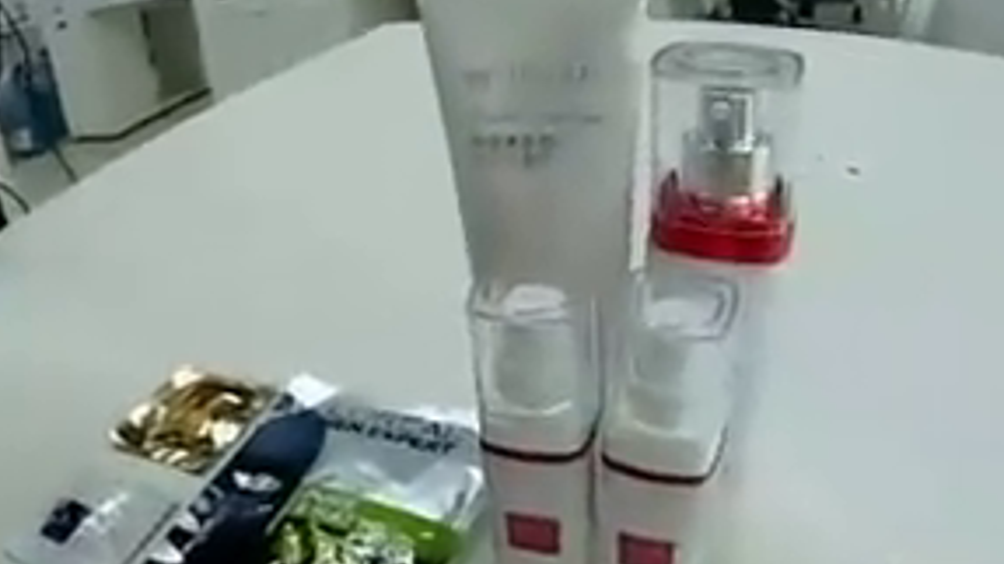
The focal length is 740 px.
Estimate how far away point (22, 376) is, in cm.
38.8
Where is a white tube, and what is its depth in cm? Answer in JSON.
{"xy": [529, 50], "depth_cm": 18.1}
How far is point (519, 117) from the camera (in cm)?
19.0
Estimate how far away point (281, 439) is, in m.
0.315
